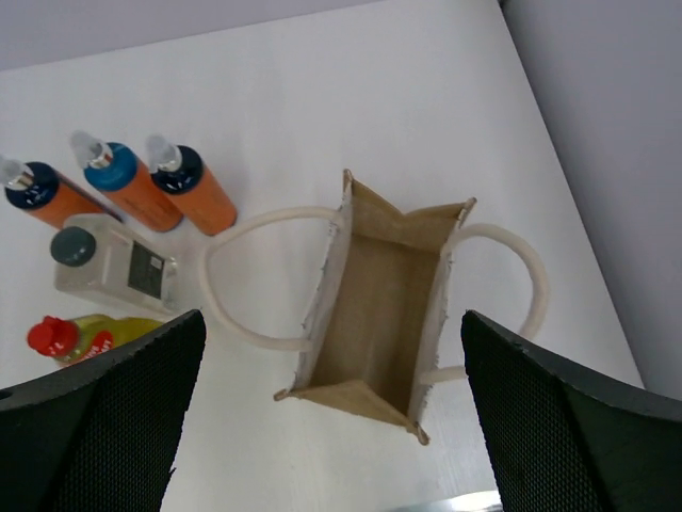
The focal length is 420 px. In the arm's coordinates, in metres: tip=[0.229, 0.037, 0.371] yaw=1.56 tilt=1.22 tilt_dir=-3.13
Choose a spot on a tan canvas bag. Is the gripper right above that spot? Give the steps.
Tan canvas bag: at (373, 325)
Going straight down, the gripper lands at: (354, 380)
Offset right in the picture ≈ 0.024 m
Offset up in the picture ≈ 0.062 m
Picture right, in the arm's axes = (cos(yaw), sin(yaw)) = (cos(1.56), sin(1.56)) = (0.011, 1.000)
Picture up, in the arm's axes = (-sin(yaw), cos(yaw)) = (-1.000, 0.011)
Move = offset right · picture right + offset up · picture up = 0.024 · (0.011, 1.000) + 0.062 · (-1.000, 0.011) = (-0.062, 0.025) m
Goal = tip + move = (0.229, 0.037) + (-0.062, 0.025) = (0.167, 0.062) m
Length of the move = √((-0.062)² + 0.025²) = 0.067 m
Lined up (within 0.02 m)? 0.067 ≥ 0.02, so no
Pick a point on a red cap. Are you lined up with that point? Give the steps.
Red cap: at (53, 336)
Going straight down, the gripper lands at: (354, 380)
Offset right in the picture ≈ -0.228 m
Offset up in the picture ≈ 0.021 m
Picture right, in the arm's axes = (cos(yaw), sin(yaw)) = (cos(1.56), sin(1.56)) = (0.011, 1.000)
Picture up, in the arm's axes = (-sin(yaw), cos(yaw)) = (-1.000, 0.011)
Move = offset right · picture right + offset up · picture up = -0.228 · (0.011, 1.000) + 0.021 · (-1.000, 0.011) = (-0.024, -0.228) m
Goal = tip + move = (0.229, 0.037) + (-0.024, -0.228) = (0.205, -0.191) m
Length of the move = √((-0.024)² + (-0.228)²) = 0.229 m
Lined up (within 0.02 m)? 0.229 ≥ 0.02, so no
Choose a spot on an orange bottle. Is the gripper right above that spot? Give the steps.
Orange bottle: at (181, 173)
Going straight down, the gripper lands at: (354, 380)
Offset right in the picture ≈ -0.170 m
Offset up in the picture ≈ 0.193 m
Picture right, in the arm's axes = (cos(yaw), sin(yaw)) = (cos(1.56), sin(1.56)) = (0.011, 1.000)
Picture up, in the arm's axes = (-sin(yaw), cos(yaw)) = (-1.000, 0.011)
Move = offset right · picture right + offset up · picture up = -0.170 · (0.011, 1.000) + 0.193 · (-1.000, 0.011) = (-0.195, -0.168) m
Goal = tip + move = (0.229, 0.037) + (-0.195, -0.168) = (0.034, -0.131) m
Length of the move = √((-0.195)² + (-0.168)²) = 0.257 m
Lined up (within 0.02 m)? 0.257 ≥ 0.02, so no
